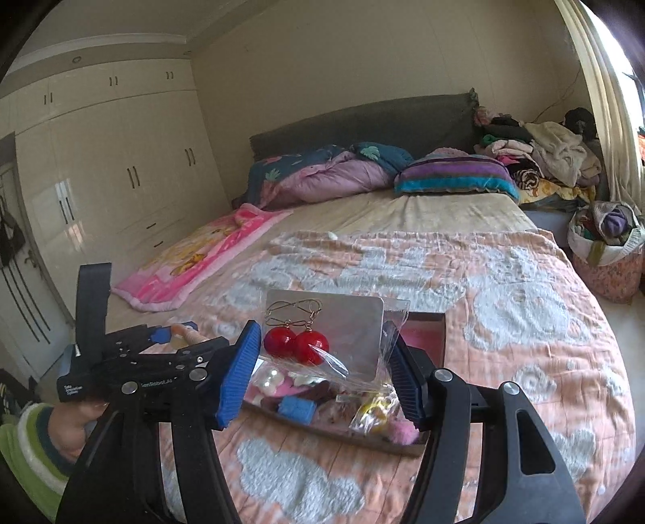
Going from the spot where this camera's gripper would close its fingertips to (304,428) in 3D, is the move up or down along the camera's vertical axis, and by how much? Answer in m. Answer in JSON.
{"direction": "down", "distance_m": 0.165}

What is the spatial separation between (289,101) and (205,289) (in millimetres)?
2175

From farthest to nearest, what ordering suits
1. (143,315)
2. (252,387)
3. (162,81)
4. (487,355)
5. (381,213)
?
(162,81) > (381,213) > (143,315) > (252,387) > (487,355)

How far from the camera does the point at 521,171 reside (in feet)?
3.339

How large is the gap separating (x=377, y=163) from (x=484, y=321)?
1.110 meters

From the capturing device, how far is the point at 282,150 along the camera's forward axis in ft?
7.166

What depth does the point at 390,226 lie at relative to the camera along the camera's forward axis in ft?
2.767

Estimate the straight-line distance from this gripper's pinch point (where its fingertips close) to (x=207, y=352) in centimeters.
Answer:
12.7

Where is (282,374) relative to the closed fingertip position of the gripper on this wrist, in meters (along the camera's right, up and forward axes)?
(-0.062, -0.138, 0.232)

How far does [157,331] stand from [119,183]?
7.788 feet

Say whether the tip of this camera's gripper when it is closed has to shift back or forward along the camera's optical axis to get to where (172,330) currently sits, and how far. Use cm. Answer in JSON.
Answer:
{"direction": "forward", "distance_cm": 11.1}

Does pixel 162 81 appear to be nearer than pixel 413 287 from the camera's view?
No

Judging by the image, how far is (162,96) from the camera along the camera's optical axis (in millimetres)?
1897

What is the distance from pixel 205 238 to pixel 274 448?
128.0 centimetres

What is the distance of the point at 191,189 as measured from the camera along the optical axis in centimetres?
245.5

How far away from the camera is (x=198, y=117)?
2411 millimetres

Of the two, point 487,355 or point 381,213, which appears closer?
point 487,355

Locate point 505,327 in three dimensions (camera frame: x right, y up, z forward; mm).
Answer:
(312, -108, 323)

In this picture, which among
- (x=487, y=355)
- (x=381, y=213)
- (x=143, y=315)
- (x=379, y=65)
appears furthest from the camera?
(x=379, y=65)

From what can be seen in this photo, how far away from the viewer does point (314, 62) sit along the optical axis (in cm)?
180.3

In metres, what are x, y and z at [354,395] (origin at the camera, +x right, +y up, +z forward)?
(0.042, -0.167, 0.281)

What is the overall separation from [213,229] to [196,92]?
232.6 cm

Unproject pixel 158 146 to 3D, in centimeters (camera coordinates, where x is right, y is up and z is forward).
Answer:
(-172.5, 125.8, 199.6)

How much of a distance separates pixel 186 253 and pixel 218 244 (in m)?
0.278

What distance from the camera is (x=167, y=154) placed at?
2117 millimetres

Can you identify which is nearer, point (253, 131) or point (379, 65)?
point (379, 65)

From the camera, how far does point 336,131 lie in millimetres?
1939
